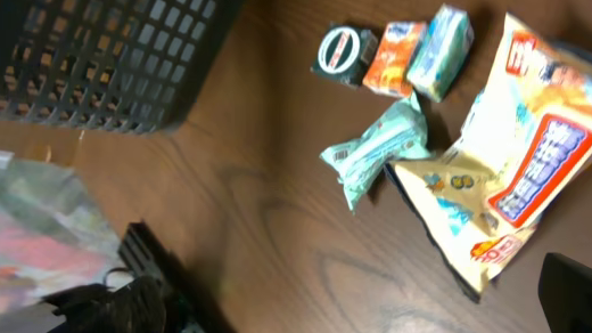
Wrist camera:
- fingertips to the cream snack packet near (553, 108) under 10 centimetres?
- no
